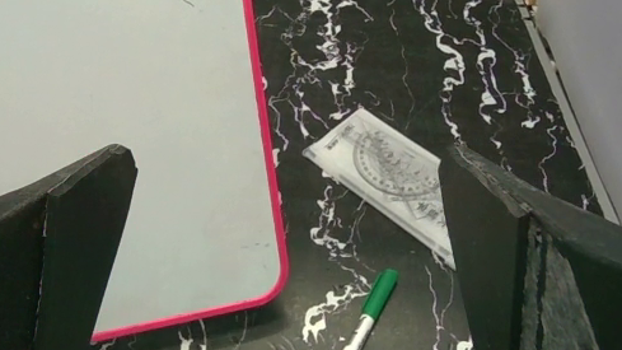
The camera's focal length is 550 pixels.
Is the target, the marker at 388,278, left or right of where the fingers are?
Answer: right
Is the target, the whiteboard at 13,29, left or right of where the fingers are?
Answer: left
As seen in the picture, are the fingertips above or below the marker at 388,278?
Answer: above
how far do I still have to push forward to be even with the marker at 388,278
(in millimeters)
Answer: 76
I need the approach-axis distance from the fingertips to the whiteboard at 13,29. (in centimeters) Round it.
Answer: 16
